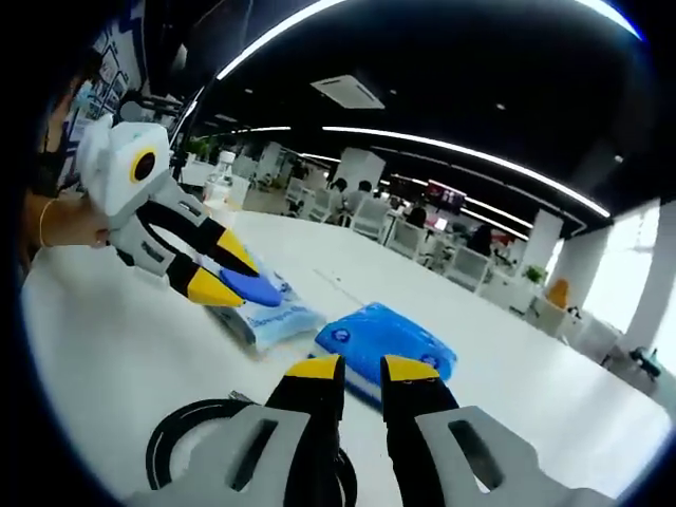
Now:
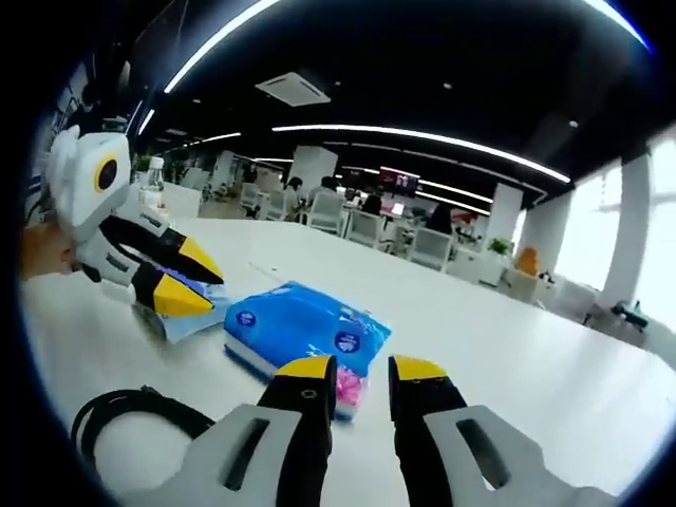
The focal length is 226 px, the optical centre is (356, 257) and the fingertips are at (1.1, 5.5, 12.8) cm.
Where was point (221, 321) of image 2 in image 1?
[304, 332]
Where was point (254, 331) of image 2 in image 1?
[347, 346]
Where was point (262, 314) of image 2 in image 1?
[355, 333]
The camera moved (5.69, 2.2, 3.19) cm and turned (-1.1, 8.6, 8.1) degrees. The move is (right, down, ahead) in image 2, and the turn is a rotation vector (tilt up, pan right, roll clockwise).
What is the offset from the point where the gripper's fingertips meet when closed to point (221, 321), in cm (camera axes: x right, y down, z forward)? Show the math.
In image 1: (304, 332)
Lens distortion: too large to triangulate
Depth: about 20.8 cm
Right of the camera: about -14.9 cm
Down from the camera: about 7.0 cm
From the fingertips = (right, down, depth) - fingertips = (-14.9, 7.0, 20.8) - (1.1, 5.5, 12.8) = (-16.0, 1.5, 8.0) cm
Between the fingers? no
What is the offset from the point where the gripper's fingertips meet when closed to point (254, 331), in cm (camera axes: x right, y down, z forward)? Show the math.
In image 1: (347, 346)
Lens distortion: too large to triangulate
Depth: about 16.3 cm
Right of the camera: about -8.4 cm
Down from the camera: about 6.0 cm
From the fingertips = (right, down, depth) - fingertips = (-8.4, 6.0, 16.3) - (1.1, 5.5, 12.8) = (-9.5, 0.5, 3.5) cm
Between the fingers? no
